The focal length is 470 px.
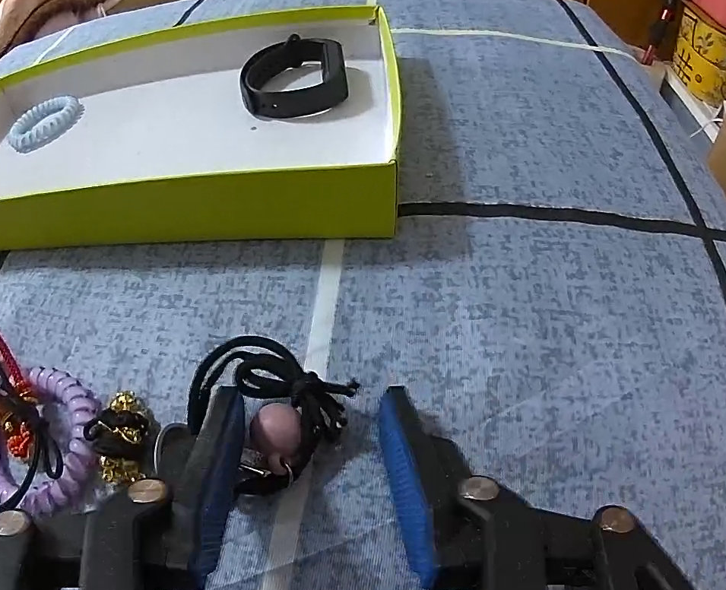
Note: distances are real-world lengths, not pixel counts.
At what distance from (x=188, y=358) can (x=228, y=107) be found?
14.3 centimetres

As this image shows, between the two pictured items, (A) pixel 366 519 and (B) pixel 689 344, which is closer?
(A) pixel 366 519

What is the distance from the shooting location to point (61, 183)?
195mm

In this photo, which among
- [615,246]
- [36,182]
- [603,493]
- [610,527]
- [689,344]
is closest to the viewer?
[610,527]

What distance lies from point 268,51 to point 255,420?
20.0cm

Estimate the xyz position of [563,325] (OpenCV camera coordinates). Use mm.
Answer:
(64, 10, 139)

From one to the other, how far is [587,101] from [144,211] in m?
0.221

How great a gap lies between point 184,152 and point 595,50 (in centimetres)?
26.5

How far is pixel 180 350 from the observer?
14.0cm

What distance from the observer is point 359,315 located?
146 mm

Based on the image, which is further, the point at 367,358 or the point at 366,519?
the point at 367,358

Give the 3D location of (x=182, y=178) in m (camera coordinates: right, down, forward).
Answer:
(-0.057, -0.037, 0.138)

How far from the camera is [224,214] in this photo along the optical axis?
0.500 feet

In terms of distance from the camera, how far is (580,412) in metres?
0.123

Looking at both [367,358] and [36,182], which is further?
[36,182]

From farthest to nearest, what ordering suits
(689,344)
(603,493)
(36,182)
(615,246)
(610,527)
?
1. (36,182)
2. (615,246)
3. (689,344)
4. (603,493)
5. (610,527)

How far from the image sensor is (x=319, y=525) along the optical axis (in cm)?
10.9

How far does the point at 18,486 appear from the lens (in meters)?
0.108

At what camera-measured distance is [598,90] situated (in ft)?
0.728

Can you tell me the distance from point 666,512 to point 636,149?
164 mm

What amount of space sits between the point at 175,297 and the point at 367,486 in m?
0.090

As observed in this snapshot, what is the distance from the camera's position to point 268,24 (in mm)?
230

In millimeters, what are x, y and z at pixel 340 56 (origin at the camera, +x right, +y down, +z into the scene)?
(-8, -118, 212)
